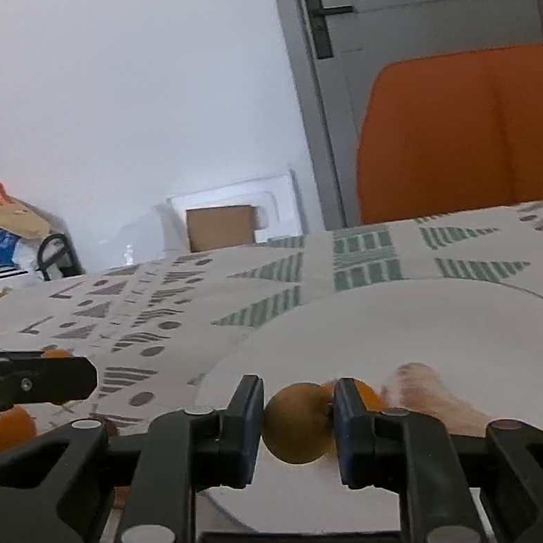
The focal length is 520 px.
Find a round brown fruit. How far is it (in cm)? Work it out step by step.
Location: (296, 418)
Edges: (295, 384), (299, 464)
Apparent size = √((299 − 295)² + (464 − 384)²) = 80 px
Real size ≈ 2.0 cm
Distance = focal length × real size ÷ apparent size = 520 × 2.0 ÷ 80 = 13.0 cm
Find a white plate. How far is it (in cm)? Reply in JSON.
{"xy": [505, 349], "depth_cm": 26.5}
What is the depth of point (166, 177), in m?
1.772
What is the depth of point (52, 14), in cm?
156.3
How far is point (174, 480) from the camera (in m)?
0.070
